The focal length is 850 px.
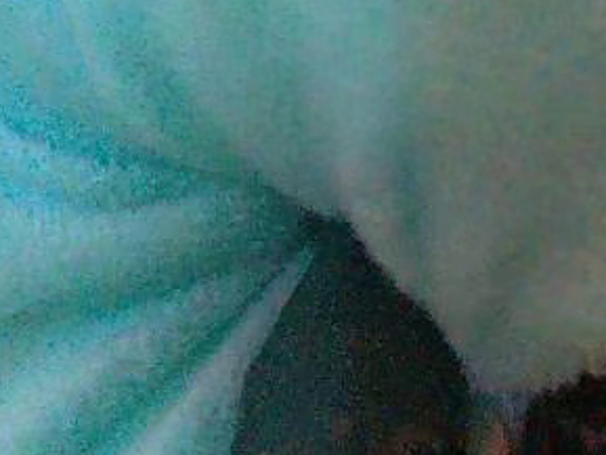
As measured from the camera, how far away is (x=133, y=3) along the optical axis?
6.6cm

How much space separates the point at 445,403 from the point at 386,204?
0.054 feet

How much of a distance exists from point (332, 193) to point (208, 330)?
0.03 meters

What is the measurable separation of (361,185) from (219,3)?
17mm

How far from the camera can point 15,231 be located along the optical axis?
8.5 centimetres

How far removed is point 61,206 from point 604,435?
0.175 ft

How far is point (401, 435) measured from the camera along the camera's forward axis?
0.212ft

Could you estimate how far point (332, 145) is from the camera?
0.213 feet

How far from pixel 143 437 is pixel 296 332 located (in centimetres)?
2.3

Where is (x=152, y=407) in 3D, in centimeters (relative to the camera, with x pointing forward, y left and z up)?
(8.8, 1.5, -1.8)

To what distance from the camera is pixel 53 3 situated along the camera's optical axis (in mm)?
71

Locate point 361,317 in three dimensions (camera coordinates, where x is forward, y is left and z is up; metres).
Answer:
(0.071, -0.005, -0.007)

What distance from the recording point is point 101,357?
0.09 metres

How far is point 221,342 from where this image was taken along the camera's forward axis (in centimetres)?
8.9

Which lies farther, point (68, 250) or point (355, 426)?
point (68, 250)

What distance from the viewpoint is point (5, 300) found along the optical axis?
0.282ft

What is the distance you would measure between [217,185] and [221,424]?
0.02 meters

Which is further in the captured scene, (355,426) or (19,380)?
(19,380)

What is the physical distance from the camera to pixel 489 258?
0.06 meters

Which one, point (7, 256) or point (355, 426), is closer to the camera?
point (355, 426)

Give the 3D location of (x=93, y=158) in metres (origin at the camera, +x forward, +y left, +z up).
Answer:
(0.083, 0.020, 0.007)
